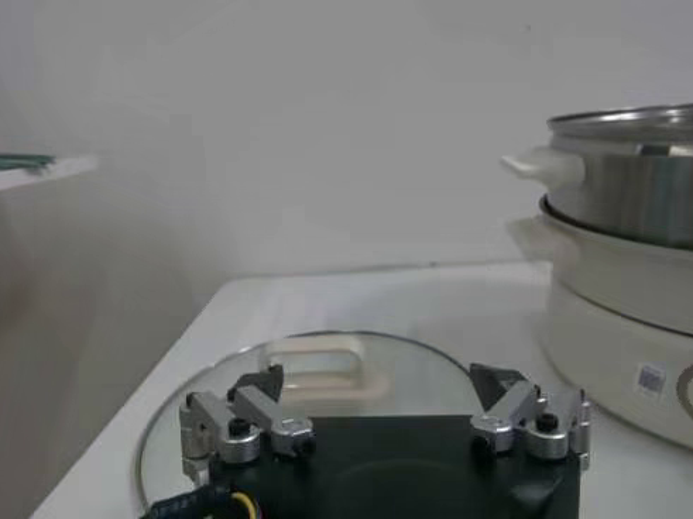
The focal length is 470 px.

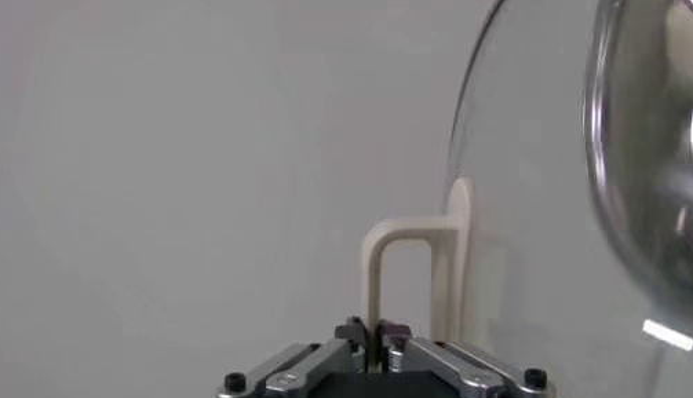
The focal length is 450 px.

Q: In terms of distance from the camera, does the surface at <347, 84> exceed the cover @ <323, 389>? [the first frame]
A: yes
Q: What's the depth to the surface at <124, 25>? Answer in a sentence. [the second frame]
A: Looking through the camera, the surface at <124, 25> is about 0.505 meters away.
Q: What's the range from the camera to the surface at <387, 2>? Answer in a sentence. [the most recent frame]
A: The surface at <387, 2> has a depth from the camera of 0.477 meters.
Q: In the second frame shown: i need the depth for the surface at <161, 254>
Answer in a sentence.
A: The range from the camera to the surface at <161, 254> is 0.546 meters.
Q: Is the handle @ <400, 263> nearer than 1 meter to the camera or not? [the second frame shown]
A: yes
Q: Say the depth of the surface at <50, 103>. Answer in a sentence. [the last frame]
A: The distance between the lens and the surface at <50, 103> is 0.527 meters.
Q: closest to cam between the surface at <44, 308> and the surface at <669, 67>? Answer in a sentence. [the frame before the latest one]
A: Weighing the surface at <44, 308> against the surface at <669, 67> for camera distance, the nearer is the surface at <669, 67>.
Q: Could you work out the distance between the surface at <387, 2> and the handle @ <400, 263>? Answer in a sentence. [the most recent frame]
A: Taking depth into account, the surface at <387, 2> and the handle @ <400, 263> are 0.284 meters apart.
